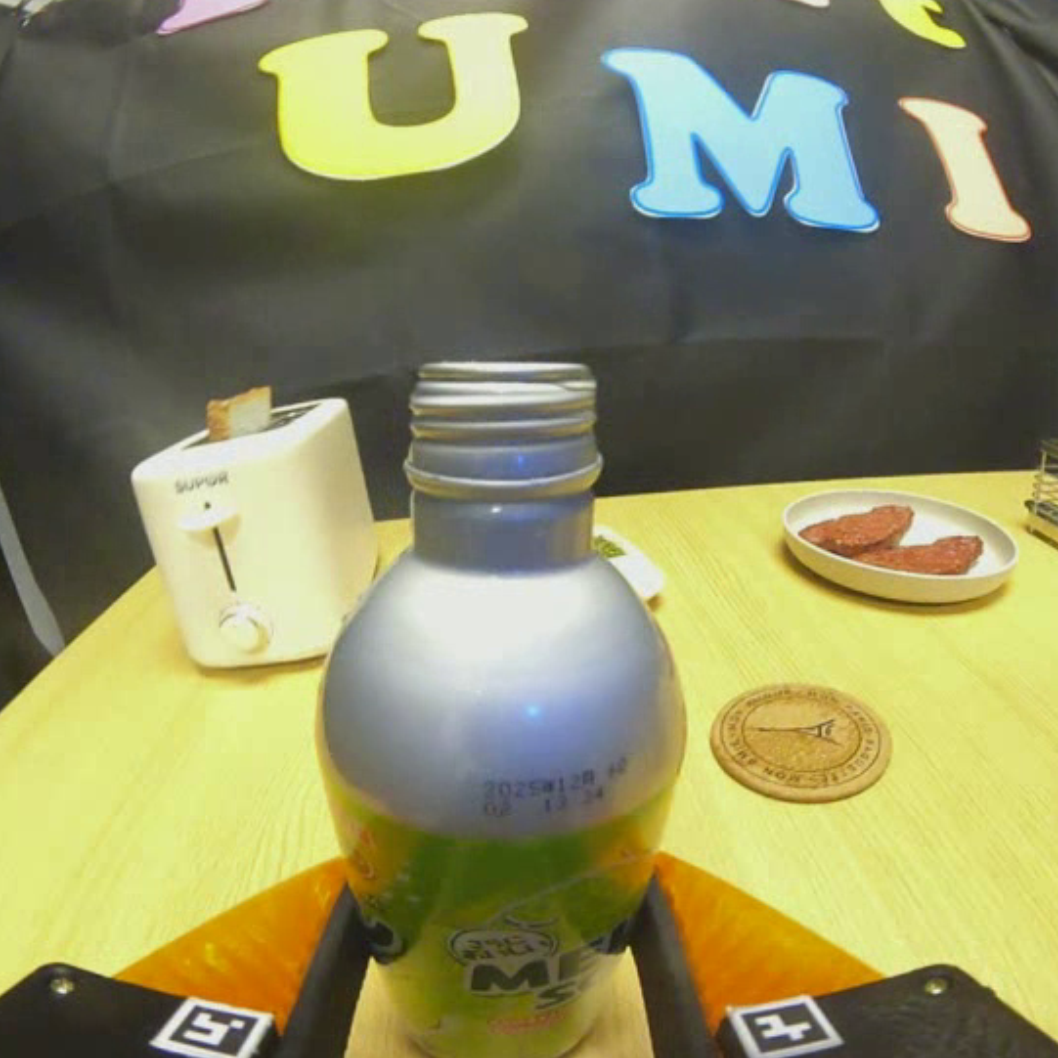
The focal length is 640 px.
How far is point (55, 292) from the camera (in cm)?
54.0
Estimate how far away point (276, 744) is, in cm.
33.6
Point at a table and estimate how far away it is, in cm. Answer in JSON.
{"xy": [114, 816], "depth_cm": 28.1}
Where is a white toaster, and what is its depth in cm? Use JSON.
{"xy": [251, 530], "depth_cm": 34.5}
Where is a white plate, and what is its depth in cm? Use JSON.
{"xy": [902, 573], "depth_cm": 38.1}
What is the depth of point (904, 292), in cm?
60.2
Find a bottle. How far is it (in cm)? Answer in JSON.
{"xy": [499, 716], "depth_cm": 8.3}
